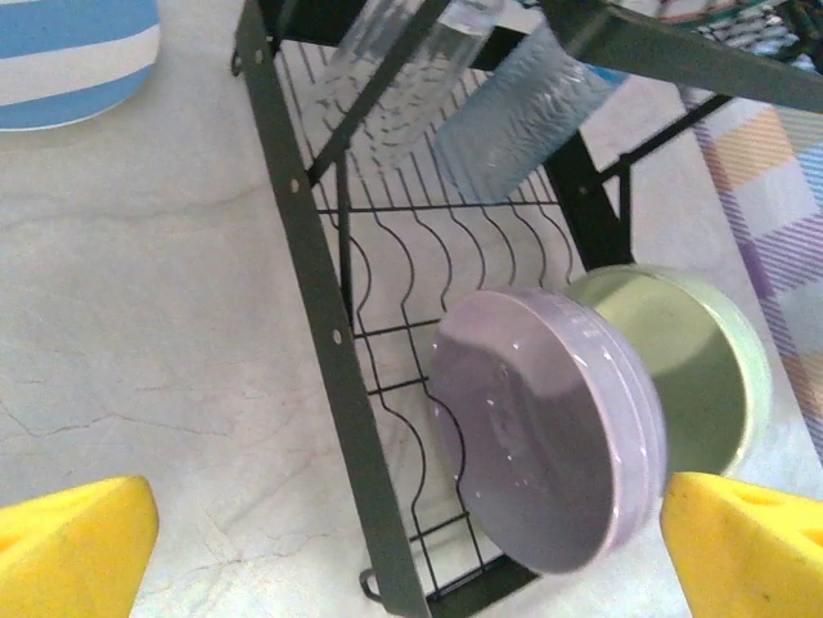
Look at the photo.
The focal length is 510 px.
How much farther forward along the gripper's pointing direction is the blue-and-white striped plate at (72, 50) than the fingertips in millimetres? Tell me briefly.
About 279 mm along the axis.

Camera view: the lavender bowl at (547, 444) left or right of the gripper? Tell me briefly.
Right.

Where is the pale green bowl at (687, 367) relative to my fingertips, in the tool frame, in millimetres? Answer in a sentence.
In the end effector's own frame, reaching the pale green bowl at (687, 367) takes a move of 179 mm to the right, 99 mm down and 201 mm forward.

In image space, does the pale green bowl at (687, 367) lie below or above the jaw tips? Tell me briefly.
The pale green bowl at (687, 367) appears above the jaw tips in the picture.

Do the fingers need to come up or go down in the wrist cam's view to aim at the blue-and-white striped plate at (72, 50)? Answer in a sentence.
It's up.

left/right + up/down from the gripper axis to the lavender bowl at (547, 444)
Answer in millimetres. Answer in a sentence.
In gripper coordinates, pointing the fingers straight at the lavender bowl at (547, 444) calls for a shift of 83 mm to the right and 127 mm down.

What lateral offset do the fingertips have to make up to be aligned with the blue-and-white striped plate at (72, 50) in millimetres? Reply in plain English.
204 mm to the left to line up with the blue-and-white striped plate at (72, 50).

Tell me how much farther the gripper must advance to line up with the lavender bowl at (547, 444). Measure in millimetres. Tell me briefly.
163 mm along the approach axis.

